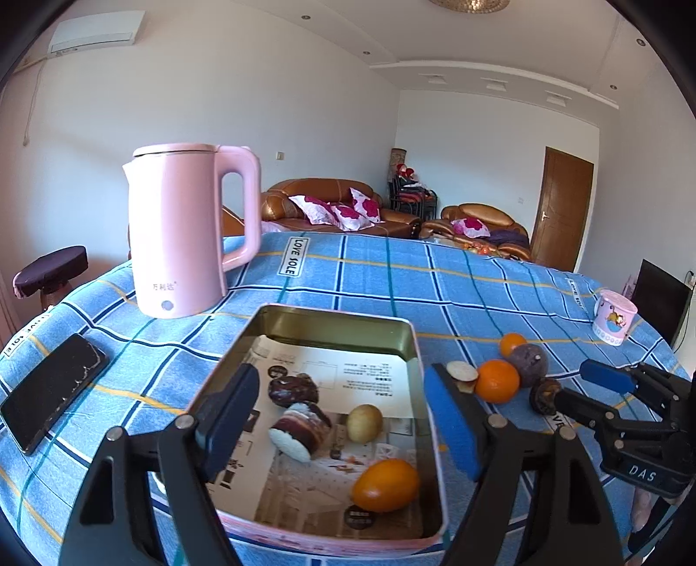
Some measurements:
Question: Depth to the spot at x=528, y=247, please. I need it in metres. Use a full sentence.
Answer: The depth of the spot at x=528, y=247 is 2.910 m.

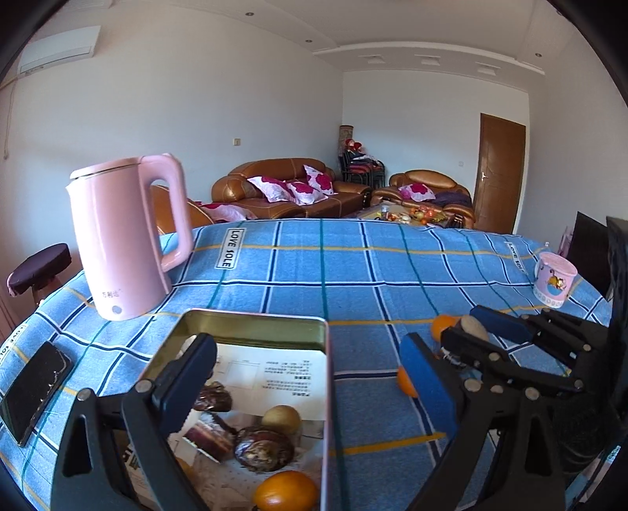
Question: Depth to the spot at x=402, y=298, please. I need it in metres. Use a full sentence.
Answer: The depth of the spot at x=402, y=298 is 0.321 m.

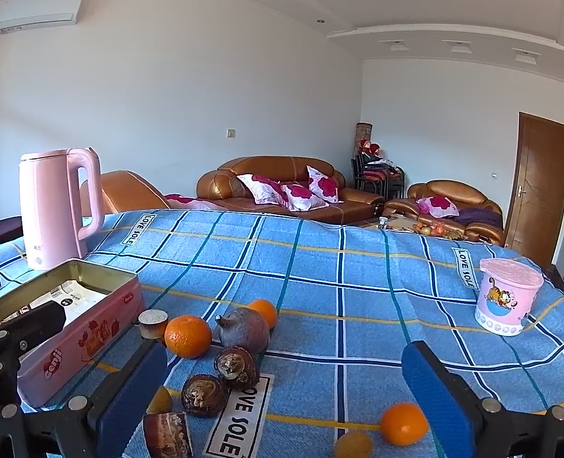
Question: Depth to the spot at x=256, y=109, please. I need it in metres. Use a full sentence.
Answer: The depth of the spot at x=256, y=109 is 2.989 m.

